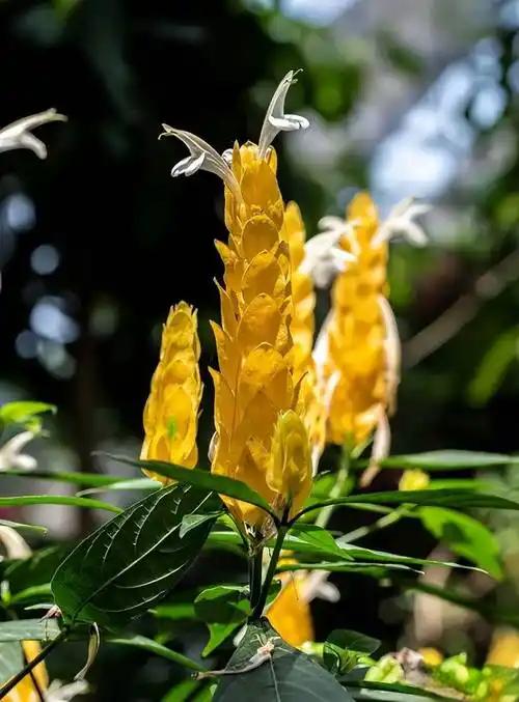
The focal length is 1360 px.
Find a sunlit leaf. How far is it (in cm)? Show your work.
Position in the image: (133, 557)
Edges: (64, 613), (212, 495)
Apparent size = √((212 − 64)² + (613 − 495)²) = 189 px
Actual size ≈ 5.2 cm
Depth = focal length × actual size / apparent size = 1360 × 5.2 / 189 = 37.4 cm
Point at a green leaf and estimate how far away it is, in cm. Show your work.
Position in the image: (345, 549)
Edges: (287, 538), (459, 565)
Apparent size = √((459 − 287)² + (565 − 538)²) = 174 px
Actual size ≈ 5.2 cm
Depth = focal length × actual size / apparent size = 1360 × 5.2 / 174 = 40.6 cm
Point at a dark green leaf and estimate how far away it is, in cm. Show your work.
Position in the image: (201, 479)
Edges: (106, 454), (268, 504)
Apparent size = √((268 − 106)² + (504 − 454)²) = 170 px
Actual size ≈ 4.2 cm
Depth = focal length × actual size / apparent size = 1360 × 4.2 / 170 = 33.6 cm
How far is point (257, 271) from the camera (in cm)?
38.5
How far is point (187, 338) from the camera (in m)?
0.44
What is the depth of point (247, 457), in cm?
37.9
